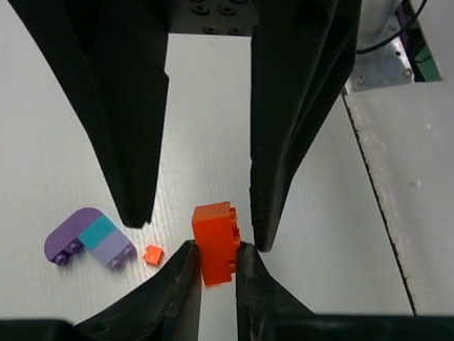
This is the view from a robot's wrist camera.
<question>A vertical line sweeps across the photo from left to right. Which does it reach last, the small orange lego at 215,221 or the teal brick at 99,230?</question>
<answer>the small orange lego</answer>
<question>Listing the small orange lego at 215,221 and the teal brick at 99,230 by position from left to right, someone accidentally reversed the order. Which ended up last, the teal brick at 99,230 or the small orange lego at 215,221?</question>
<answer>the teal brick</answer>
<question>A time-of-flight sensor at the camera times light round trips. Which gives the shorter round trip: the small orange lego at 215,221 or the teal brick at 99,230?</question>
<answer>the small orange lego</answer>
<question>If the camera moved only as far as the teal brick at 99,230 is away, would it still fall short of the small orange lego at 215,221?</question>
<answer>no</answer>
